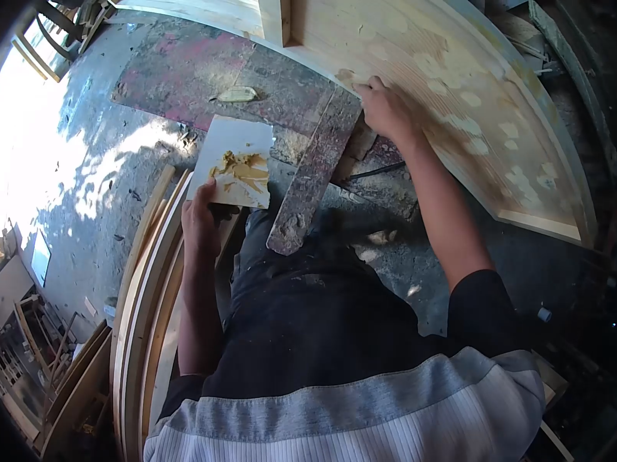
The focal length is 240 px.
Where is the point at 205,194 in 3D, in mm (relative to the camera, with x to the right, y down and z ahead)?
(-154, -55, 328)

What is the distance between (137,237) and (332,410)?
1.324m

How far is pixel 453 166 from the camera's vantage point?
0.560 m

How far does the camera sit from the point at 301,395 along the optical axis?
0.164 metres

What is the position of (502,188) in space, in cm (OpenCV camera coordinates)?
(51.4, -11.5, 46.8)

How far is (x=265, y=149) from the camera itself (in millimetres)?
396

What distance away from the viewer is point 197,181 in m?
0.352

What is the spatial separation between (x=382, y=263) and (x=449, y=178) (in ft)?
4.208

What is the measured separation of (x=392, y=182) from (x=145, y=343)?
4.131 ft

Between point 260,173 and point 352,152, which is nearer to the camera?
point 260,173

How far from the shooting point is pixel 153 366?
805 mm

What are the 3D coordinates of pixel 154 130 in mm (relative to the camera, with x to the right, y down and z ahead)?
(-907, -580, 1080)

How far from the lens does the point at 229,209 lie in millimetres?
366

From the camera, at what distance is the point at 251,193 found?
1.206 ft

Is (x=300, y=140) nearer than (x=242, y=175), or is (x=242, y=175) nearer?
(x=242, y=175)

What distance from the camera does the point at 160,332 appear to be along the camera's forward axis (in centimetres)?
86.9

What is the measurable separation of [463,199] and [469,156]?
27.1 cm

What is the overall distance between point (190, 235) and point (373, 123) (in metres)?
0.361

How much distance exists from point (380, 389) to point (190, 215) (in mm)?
320

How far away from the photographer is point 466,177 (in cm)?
56.4
